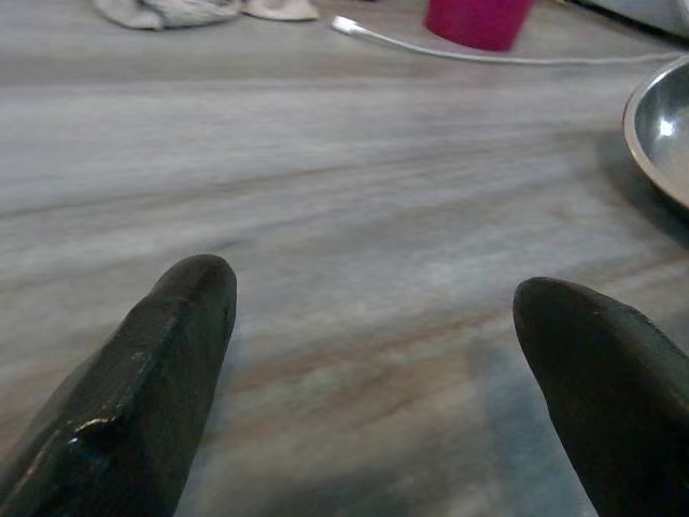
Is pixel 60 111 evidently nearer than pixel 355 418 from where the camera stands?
No

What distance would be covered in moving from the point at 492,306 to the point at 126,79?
0.645 ft

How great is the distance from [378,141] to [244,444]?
0.152 metres

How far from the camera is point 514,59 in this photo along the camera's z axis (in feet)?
1.122

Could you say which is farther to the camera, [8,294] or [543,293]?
[8,294]

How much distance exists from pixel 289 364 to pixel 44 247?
0.082 meters

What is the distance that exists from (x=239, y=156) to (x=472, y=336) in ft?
0.379

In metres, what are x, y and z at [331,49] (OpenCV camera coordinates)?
(-0.012, -0.135, 0.286)

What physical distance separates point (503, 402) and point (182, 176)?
0.441 feet

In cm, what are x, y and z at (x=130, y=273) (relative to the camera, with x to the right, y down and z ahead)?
(-6.4, 0.5, 12.8)

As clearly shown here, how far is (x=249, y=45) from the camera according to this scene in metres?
0.266

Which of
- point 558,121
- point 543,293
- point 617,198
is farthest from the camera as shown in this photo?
point 558,121

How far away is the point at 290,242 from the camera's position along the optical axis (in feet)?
0.490

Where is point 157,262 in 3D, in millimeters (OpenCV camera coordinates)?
(-58, 2, 133)

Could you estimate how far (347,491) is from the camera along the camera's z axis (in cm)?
9.7

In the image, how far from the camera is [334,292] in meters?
0.137

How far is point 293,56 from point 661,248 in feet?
0.720

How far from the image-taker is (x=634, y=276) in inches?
6.73

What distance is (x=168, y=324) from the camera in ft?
0.226

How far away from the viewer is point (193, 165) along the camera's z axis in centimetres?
17.1

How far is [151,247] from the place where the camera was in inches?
5.39

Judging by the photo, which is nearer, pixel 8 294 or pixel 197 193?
pixel 8 294

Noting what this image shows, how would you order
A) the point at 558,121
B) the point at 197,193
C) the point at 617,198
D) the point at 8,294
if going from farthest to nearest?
1. the point at 558,121
2. the point at 617,198
3. the point at 197,193
4. the point at 8,294
